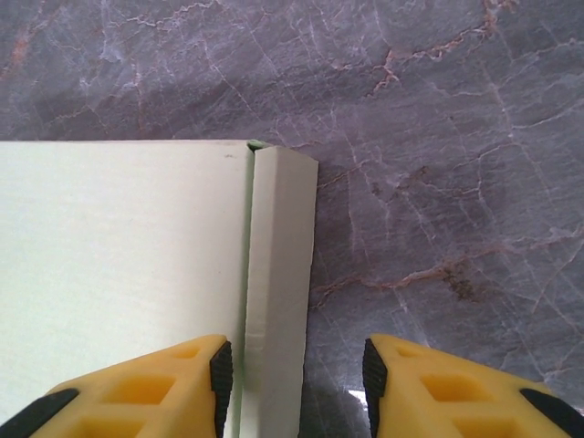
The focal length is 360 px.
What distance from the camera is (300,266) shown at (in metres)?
0.116

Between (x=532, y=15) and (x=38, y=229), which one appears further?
(x=38, y=229)

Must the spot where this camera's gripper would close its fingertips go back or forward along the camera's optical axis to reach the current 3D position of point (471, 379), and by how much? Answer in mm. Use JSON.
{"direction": "back", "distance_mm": 26}

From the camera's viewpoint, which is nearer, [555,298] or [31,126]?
[555,298]

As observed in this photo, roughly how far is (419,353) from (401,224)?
0.049 meters

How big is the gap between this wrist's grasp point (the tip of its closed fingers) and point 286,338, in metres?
0.018

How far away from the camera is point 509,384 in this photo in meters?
0.064

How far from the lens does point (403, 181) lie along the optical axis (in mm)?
116

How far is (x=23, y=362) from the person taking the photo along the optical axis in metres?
0.132

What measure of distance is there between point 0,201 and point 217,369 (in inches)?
4.59

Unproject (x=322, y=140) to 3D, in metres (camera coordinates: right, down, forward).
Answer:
(0.009, -0.027, 0.125)

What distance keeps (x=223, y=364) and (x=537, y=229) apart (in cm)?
9.4

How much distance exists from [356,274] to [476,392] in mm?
60

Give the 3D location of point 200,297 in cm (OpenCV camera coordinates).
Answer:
(-2.7, 2.3, 9.9)

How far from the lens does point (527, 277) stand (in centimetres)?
10.3

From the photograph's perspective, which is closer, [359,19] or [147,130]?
[359,19]

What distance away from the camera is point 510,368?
106 millimetres

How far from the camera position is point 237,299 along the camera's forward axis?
95mm

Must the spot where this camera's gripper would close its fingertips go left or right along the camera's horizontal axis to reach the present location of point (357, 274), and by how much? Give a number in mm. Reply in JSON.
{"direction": "right", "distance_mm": 21}

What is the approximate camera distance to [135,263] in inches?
4.25

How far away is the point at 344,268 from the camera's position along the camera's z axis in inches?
4.91

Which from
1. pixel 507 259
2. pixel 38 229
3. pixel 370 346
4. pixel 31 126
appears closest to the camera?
pixel 370 346

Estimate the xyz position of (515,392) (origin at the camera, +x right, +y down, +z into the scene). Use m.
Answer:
(0.038, 0.031, 0.061)

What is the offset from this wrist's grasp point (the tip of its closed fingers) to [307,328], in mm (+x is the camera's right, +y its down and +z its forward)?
(4, 6, 38)

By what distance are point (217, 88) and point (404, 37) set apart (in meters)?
0.072

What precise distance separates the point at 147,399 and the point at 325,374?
7.4 cm

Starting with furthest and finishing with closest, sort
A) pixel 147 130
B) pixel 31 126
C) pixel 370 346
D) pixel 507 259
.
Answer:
pixel 31 126 > pixel 147 130 > pixel 507 259 > pixel 370 346
